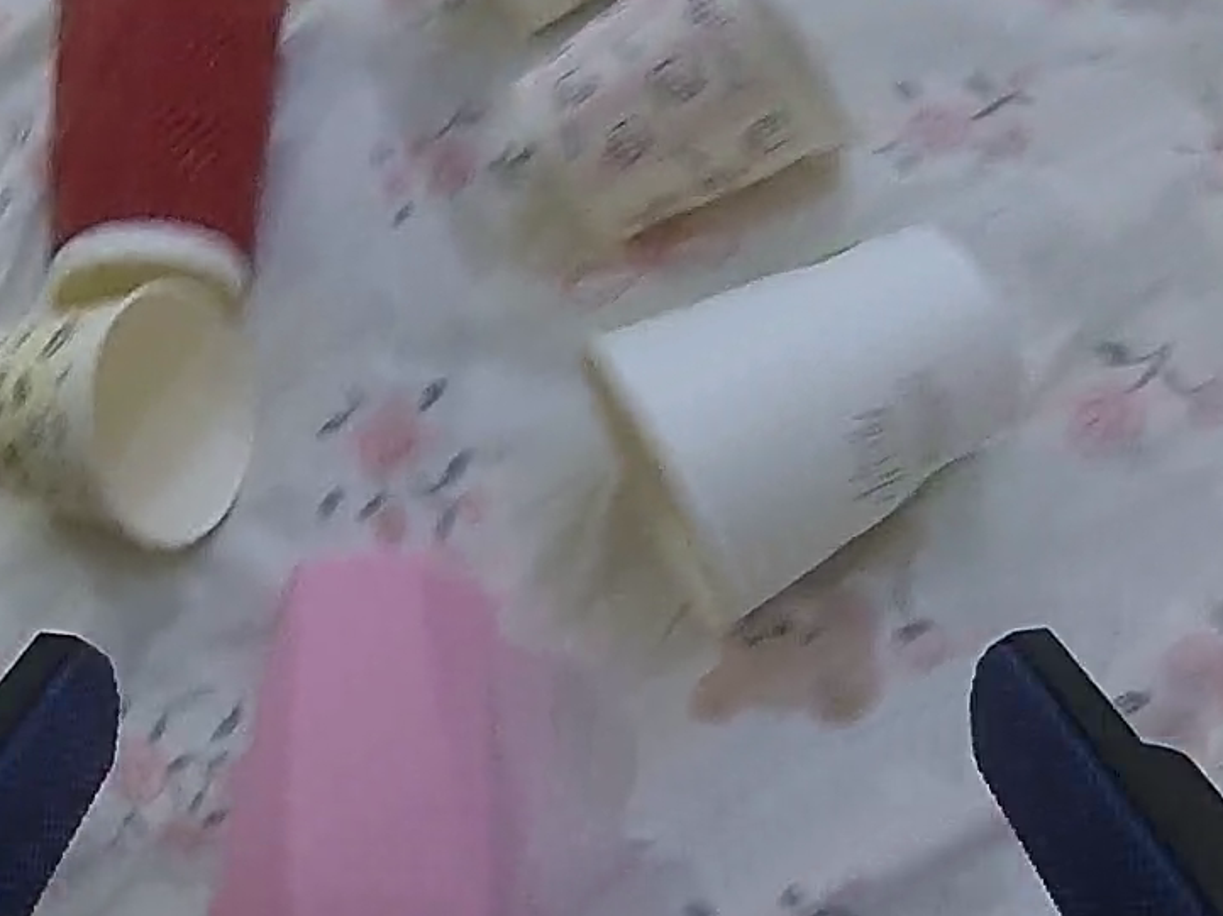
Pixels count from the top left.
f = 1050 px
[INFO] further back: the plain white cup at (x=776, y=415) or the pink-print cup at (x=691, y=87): pink-print cup
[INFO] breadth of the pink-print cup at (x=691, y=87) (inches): 3
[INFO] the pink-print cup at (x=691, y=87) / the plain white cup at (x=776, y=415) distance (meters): 0.09
